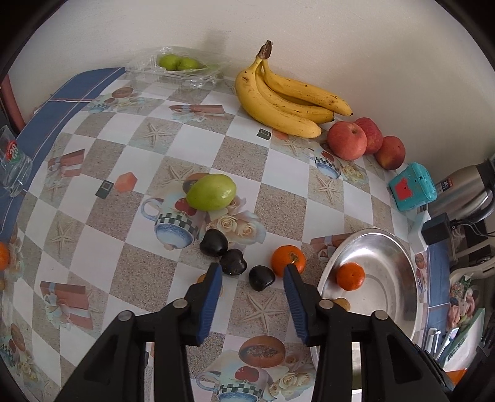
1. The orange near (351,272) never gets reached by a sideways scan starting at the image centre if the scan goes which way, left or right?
Left
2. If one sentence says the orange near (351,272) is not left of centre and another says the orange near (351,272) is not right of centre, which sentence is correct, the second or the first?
The first
